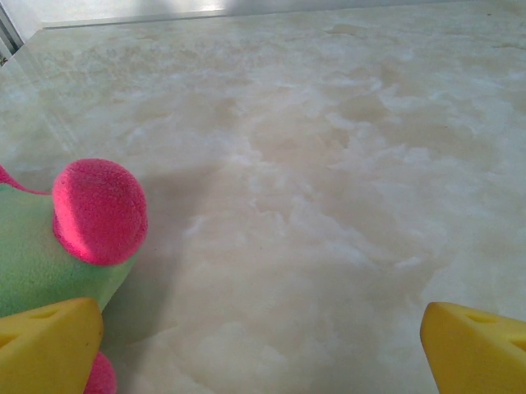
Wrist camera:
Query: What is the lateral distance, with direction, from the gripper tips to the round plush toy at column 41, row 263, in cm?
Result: Looks like 8.1 centimetres left.
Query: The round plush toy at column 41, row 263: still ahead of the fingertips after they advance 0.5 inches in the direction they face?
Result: yes
